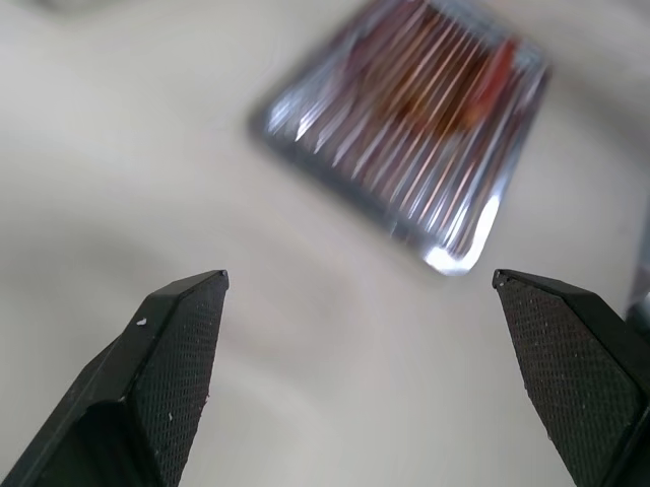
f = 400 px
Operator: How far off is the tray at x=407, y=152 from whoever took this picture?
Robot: I'd estimate 23.7 cm.
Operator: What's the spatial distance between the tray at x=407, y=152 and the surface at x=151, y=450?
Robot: 20.9 cm or so.
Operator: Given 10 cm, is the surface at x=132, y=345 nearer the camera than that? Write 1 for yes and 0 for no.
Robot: 1
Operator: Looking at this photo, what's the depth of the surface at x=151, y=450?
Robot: The surface at x=151, y=450 sits about 6.1 cm away.
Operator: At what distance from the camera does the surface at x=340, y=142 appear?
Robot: Roughly 22.3 cm from the viewpoint.
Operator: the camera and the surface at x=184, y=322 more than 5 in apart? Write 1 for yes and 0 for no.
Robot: 0
